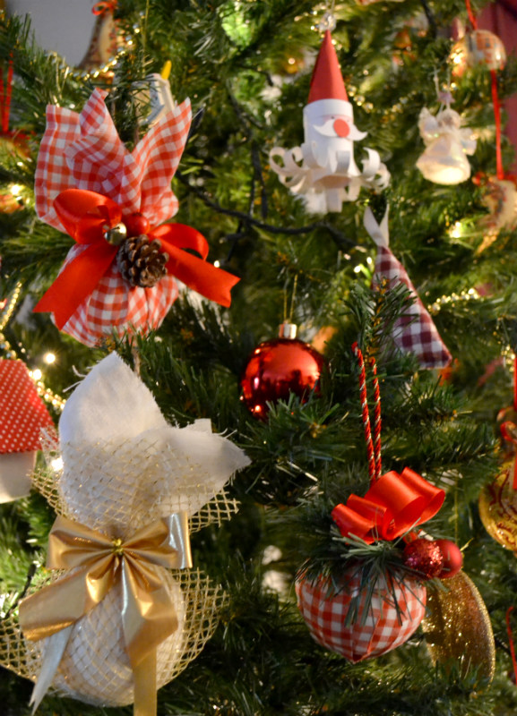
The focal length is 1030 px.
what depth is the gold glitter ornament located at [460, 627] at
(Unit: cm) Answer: 65.7
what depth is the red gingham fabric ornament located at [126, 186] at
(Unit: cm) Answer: 63.9
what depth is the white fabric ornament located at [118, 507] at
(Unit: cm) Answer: 56.2
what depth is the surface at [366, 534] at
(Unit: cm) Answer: 56.6
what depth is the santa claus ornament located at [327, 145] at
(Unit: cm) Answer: 74.5
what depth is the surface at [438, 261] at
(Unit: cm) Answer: 91.8
